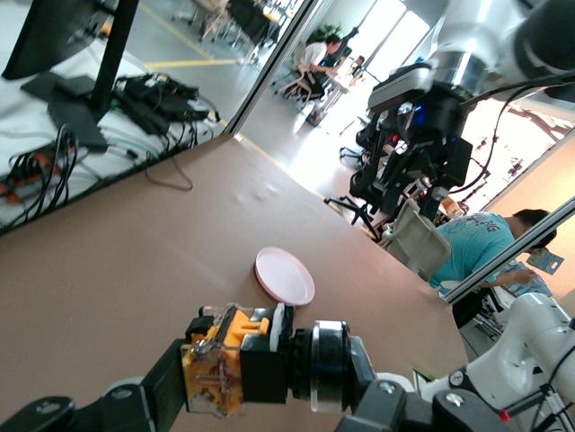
From where this photo was taken, how far away is pixel [67, 411]?
102 millimeters.
Depth to pixel [404, 160], please.
469 millimeters.
How far away from the viewer does the switch seen at [235, 360] sit?
125 millimeters.
What distance separates the switch seen at [235, 360] from pixel [163, 362]?
31 millimeters.
Check whether the distance from the camera to pixel [497, 235] is below 3000 millimeters. (yes/no)
Yes.
Is distance camera to pixel [133, 181] smaller than 2000 millimeters? (yes/no)
Yes.
Depth of pixel [163, 362] from the viewer?
134 millimeters.
